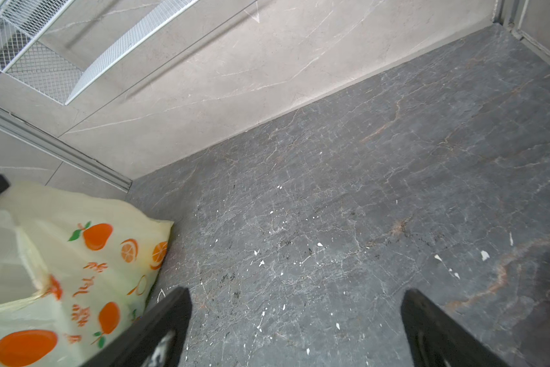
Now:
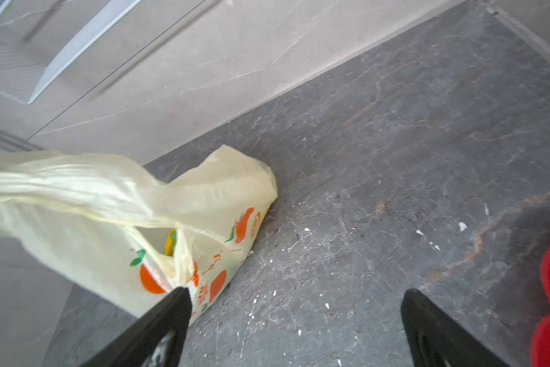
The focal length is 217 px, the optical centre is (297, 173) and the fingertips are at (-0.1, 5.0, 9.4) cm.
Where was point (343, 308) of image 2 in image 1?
[354, 330]
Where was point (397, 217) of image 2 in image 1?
[415, 240]
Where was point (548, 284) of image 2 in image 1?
out of view
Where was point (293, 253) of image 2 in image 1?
[304, 267]
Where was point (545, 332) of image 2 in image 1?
out of view
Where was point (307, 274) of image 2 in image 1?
[318, 290]
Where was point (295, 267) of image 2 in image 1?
[306, 282]
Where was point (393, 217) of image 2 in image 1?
[410, 240]
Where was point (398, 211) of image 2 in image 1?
[415, 234]
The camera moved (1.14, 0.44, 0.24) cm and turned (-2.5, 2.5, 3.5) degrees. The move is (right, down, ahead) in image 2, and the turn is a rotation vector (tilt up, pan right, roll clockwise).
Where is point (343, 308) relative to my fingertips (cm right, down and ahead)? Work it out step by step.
In image 1: (354, 330)
Lens distortion: small
Corrected for the turn = (354, 330) rotated by (2.5, -2.5, -3.5) degrees = (351, 311)
Shift in x = 351 − 343 = 8 px, too small to triangulate
Estimated depth ≈ 28.4 cm
Right of the camera ≈ 6.1 cm
Down from the camera ≈ 16.5 cm
From the fingertips = (right, down, depth) − fingertips = (6.1, 16.5, 28.4) − (-0.1, 5.0, 9.4) = (6.2, 11.5, 19.0) cm
If I closed now, would that point be between the fingertips? no
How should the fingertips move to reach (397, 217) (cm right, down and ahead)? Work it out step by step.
In image 1: (415, 240)
Lens distortion: small
Corrected for the turn = (415, 240) rotated by (2.5, -2.5, -3.5) degrees = (405, 222)
Shift in x = 405 − 397 = 8 px, too small to triangulate
Estimated depth ≈ 30.3 cm
Right of the camera ≈ 14.1 cm
Down from the camera ≈ 5.8 cm
From the fingertips = (right, down, depth) − fingertips = (14.1, 5.8, 30.3) − (-0.1, 5.0, 9.4) = (14.2, 0.8, 20.9) cm
If I closed now, would that point be between the fingertips? no
